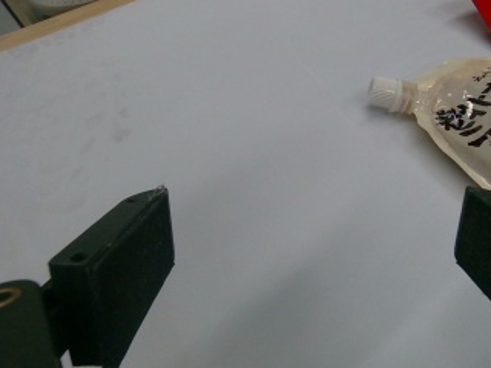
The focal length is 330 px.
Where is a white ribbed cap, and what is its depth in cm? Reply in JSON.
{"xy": [384, 89], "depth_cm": 19.7}
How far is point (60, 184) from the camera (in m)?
0.199
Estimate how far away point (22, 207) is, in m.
0.191
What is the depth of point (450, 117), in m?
0.190
